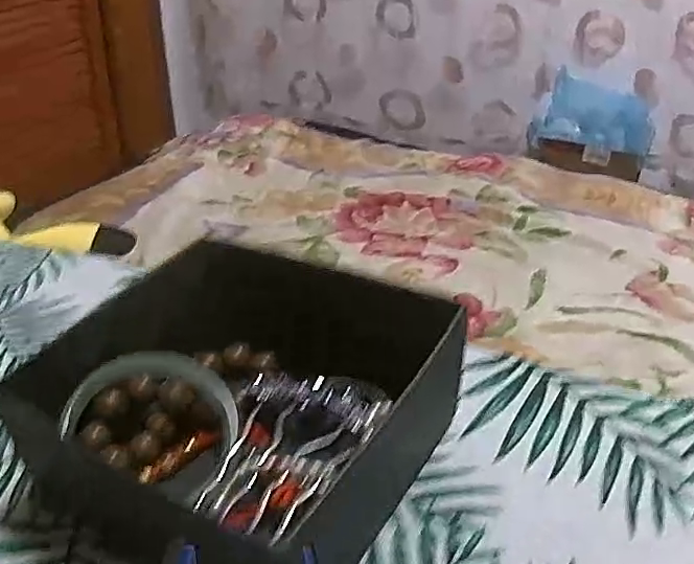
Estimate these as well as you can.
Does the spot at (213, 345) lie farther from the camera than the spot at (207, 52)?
no
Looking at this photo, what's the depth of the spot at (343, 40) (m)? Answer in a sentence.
The distance from the camera to the spot at (343, 40) is 2.07 m.
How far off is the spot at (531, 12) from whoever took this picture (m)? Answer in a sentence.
The camera is separated from the spot at (531, 12) by 1.82 m.
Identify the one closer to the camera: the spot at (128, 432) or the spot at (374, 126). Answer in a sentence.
The nearer to the camera, of the spot at (128, 432) and the spot at (374, 126), is the spot at (128, 432).
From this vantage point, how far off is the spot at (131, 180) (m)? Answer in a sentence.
Relative to the camera, the spot at (131, 180) sits at a depth of 1.22 m.
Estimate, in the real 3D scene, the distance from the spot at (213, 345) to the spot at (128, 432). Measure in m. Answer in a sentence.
A string stretched from the spot at (213, 345) to the spot at (128, 432) would measure 0.07 m.
